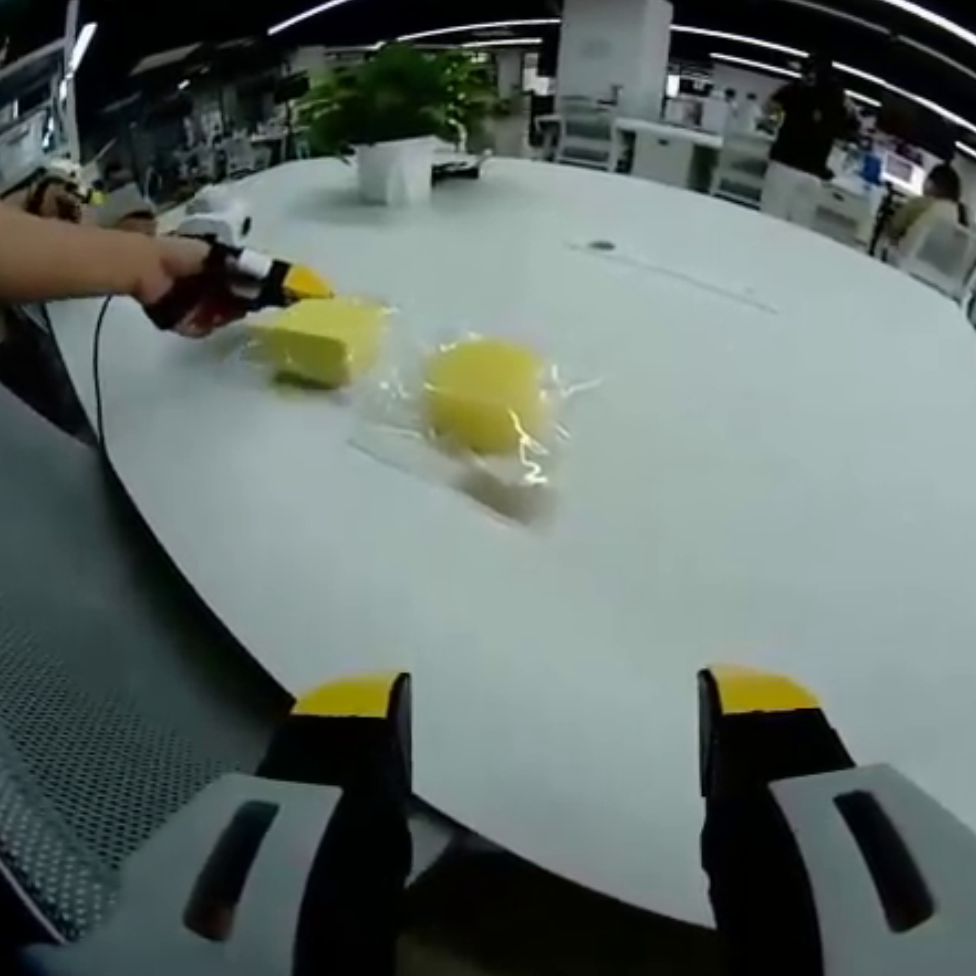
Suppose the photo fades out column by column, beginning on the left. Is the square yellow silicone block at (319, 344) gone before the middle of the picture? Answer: yes
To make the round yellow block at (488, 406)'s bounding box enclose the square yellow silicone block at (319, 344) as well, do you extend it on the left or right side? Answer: left
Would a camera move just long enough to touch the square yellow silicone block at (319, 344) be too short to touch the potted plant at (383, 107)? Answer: yes
